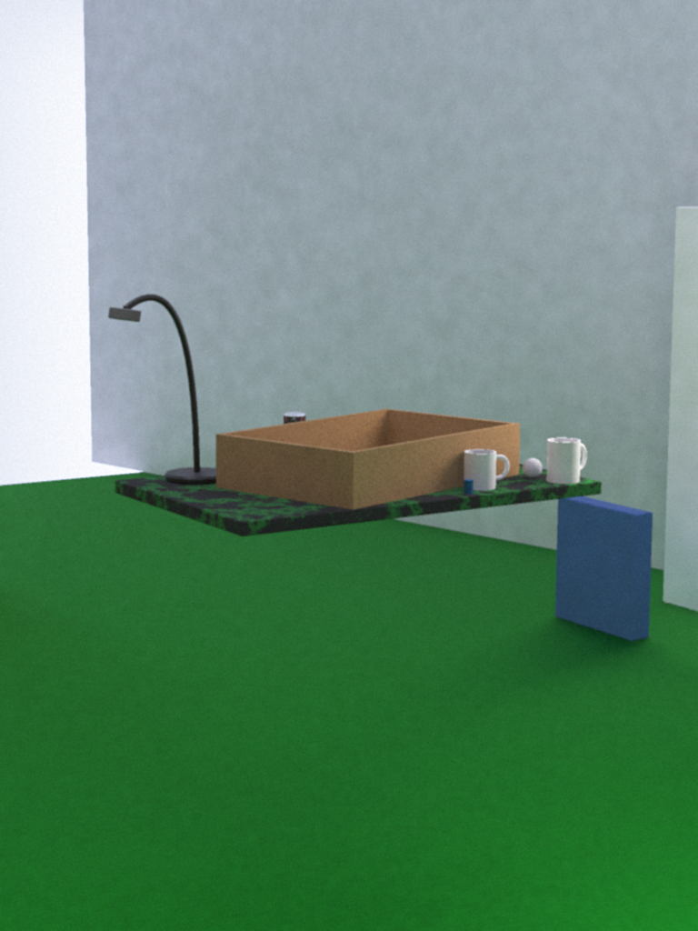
The distance from the camera to the mug @ (483, 468) is 4.0 meters.
Taking depth into account, the ball @ (532, 467) and the mug @ (483, 468) are 0.2 meters apart.
distance from pixel (426, 417) to pixel (154, 664) is roughly 1.5 meters
A straight line from pixel (333, 467) to pixel (528, 762) would be 1.1 meters long.
The 3D distance between pixel (250, 508) and pixel (498, 441) comes to 0.7 meters.
